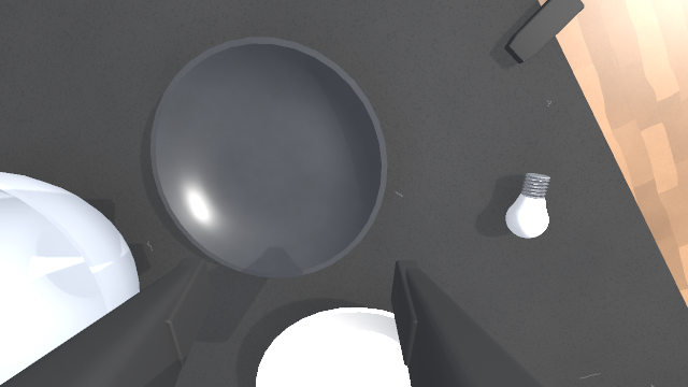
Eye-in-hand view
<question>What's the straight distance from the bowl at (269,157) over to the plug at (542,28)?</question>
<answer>6.2in</answer>
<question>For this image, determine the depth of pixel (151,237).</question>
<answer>8.7in</answer>
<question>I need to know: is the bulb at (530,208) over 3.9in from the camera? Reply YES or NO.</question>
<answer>YES</answer>
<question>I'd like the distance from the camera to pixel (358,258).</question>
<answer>8.3in</answer>
